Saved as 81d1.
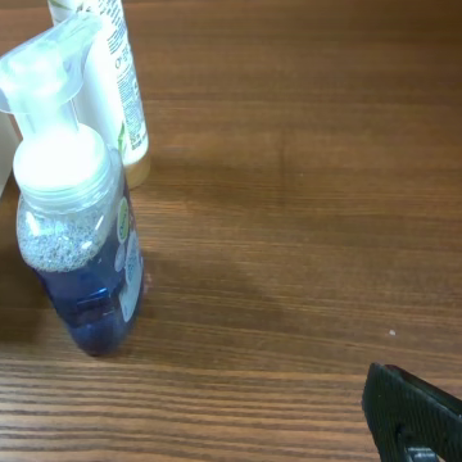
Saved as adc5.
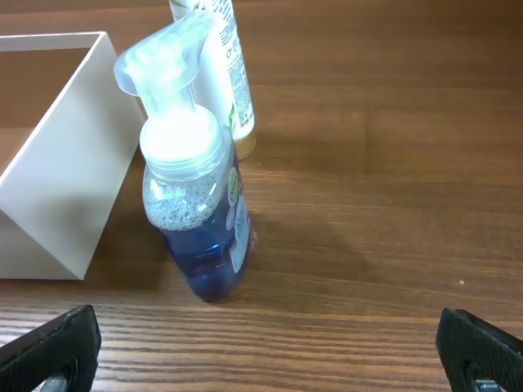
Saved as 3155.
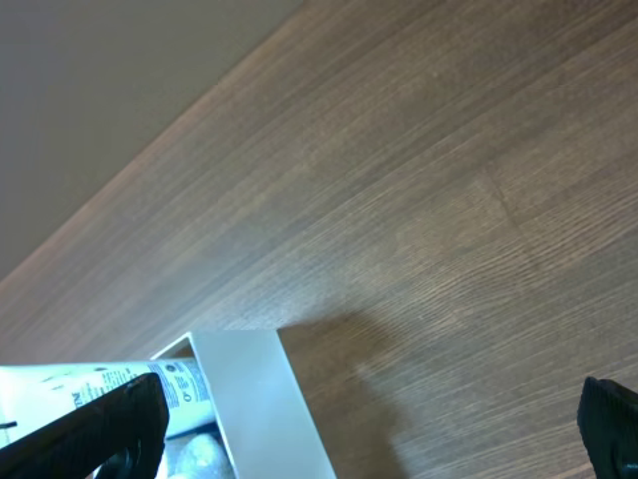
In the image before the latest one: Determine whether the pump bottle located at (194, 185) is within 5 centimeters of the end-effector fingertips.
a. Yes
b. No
b.
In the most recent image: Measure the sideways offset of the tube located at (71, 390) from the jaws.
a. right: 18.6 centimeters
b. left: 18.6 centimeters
b.
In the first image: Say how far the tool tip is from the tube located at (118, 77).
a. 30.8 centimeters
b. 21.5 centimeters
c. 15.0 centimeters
b.
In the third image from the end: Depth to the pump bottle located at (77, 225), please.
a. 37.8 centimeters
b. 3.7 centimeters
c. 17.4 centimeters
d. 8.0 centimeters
c.
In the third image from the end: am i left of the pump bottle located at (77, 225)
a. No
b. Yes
a.
